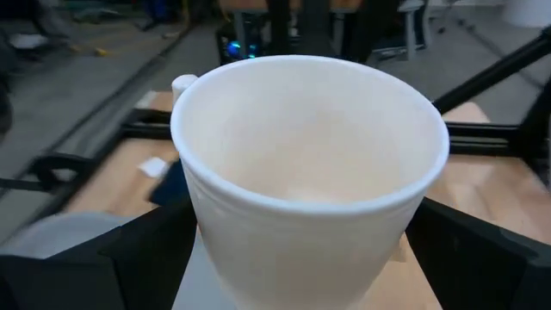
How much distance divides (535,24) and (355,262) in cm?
457.1

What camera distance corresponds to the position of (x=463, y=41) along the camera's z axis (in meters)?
3.055

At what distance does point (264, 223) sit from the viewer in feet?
0.221

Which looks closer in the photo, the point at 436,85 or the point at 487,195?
the point at 487,195

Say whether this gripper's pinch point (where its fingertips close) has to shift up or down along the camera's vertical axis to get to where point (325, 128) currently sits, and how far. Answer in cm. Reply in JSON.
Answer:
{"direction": "up", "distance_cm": 3.3}

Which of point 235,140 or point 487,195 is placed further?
point 487,195

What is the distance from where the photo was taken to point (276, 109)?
0.131 m

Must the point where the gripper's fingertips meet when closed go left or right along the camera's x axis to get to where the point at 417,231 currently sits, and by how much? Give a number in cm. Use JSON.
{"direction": "right", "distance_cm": 3.8}

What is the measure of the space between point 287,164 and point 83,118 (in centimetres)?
250.0

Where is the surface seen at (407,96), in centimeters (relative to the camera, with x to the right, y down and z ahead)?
(4.8, -2.3, 10.3)

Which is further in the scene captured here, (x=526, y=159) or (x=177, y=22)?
(x=177, y=22)

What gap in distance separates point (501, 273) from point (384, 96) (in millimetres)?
71

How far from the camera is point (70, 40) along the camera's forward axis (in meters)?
3.501

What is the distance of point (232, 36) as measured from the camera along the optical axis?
2.127 metres

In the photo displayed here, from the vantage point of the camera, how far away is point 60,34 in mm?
3420

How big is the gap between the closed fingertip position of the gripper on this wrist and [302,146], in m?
0.041

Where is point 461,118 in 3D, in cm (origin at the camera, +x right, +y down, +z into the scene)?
(36.3, -7.7, 54.2)

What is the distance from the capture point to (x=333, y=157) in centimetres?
13.9

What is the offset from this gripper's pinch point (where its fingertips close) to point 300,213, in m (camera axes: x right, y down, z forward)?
(-0.005, -0.006, -0.046)

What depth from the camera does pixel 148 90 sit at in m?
2.441

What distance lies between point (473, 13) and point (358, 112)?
4.990 metres

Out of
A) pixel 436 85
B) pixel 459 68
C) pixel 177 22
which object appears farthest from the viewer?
pixel 177 22

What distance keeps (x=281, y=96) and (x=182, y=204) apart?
0.215 ft

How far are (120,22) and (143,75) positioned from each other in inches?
78.77

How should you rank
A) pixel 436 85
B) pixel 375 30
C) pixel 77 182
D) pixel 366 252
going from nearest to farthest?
pixel 366 252
pixel 375 30
pixel 77 182
pixel 436 85

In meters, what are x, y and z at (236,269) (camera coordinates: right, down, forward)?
(-0.013, 0.035, 0.088)

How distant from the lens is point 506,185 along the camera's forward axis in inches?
16.63
